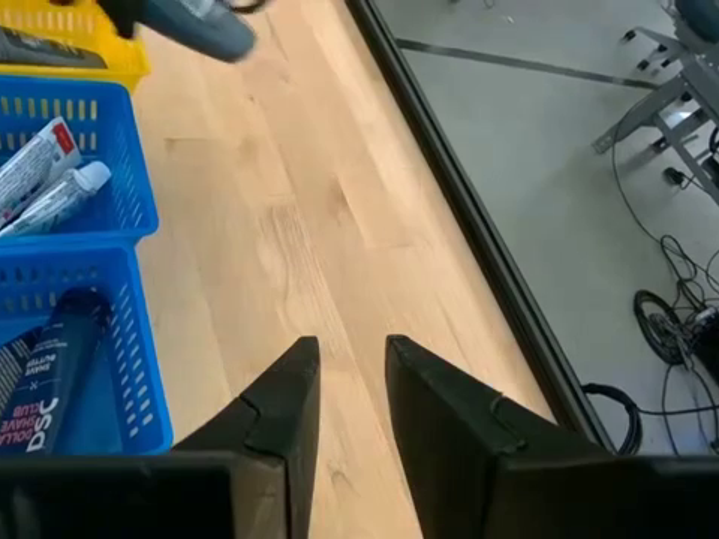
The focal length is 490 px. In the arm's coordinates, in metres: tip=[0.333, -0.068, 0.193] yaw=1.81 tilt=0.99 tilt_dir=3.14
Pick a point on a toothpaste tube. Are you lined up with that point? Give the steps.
Toothpaste tube: pixel (50, 154)
Spot straight below the gripper: (199, 493)
Error right in the picture ~ -0.121 m
Error up in the picture ~ 0.180 m
Picture right, in the arm's axes = (cos(yaw), sin(yaw)) = (cos(1.81), sin(1.81)) = (-0.237, 0.972)
Picture up, in the arm's axes = (-sin(yaw), cos(yaw)) = (-0.972, -0.237)
Move = error right * picture right + error up * picture up = -0.121 * (-0.237, 0.972) + 0.180 * (-0.972, -0.237) = (-0.146, -0.160) m
New position = tip + move = (0.333, -0.068) + (-0.146, -0.160) = (0.187, -0.228) m
Length of the move = sqrt((-0.146)**2 + (-0.160)**2) = 0.217 m
Lined up (within 0.02 m)? 0.217 >= 0.02, so no
